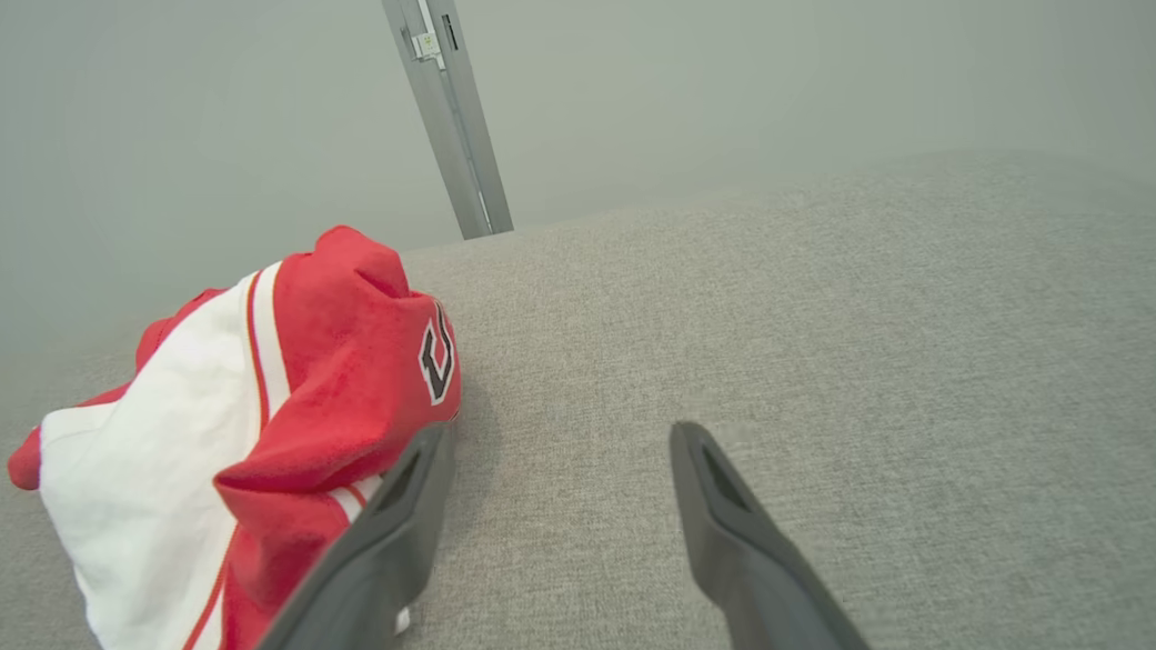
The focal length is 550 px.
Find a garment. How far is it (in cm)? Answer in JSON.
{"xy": [261, 471], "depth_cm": 14.2}
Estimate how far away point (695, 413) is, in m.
0.216
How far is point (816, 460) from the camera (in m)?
0.189
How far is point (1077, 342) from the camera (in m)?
0.207
